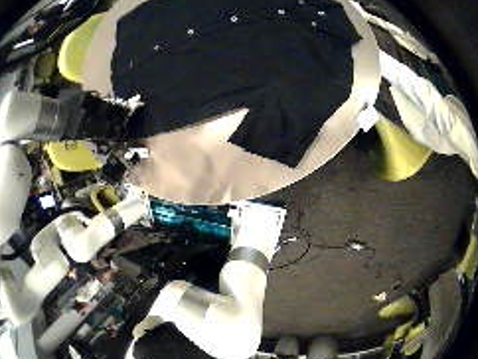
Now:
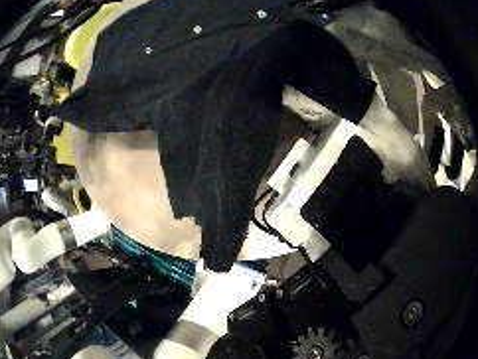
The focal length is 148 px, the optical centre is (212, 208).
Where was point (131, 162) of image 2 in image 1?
[172, 143]
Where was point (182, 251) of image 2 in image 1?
[224, 199]
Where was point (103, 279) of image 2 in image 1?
[152, 250]
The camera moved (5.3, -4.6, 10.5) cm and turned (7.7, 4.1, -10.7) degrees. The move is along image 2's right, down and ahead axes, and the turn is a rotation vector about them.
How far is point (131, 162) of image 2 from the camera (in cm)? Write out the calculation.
Same point in image 1: (172, 143)
Lens distortion: too large to triangulate
Depth: about 24.1 cm
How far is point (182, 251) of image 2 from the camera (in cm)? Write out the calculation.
Same point in image 1: (224, 199)
Lens distortion: small
Without the rotation = (224, 199) rotated by (-7.7, -4.1, 10.7) degrees = (213, 220)
Parallax in x = 213 - 182 = 31 px
Pixels from centre = 213 - 212 = 1 px
Depth = (focal length * move right - pixels from centre * move ahead) / parallax = (148 * 5.3 - 1 * 10.5) / 31 = (784.4 - 10.5) / 31 = 773.9 / 31 = 25.0 cm
